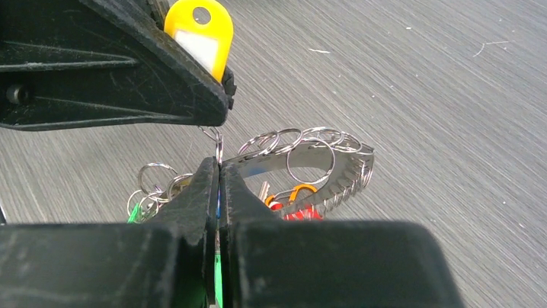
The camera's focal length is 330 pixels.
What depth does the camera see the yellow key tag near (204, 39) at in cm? 10.6
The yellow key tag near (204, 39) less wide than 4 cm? yes
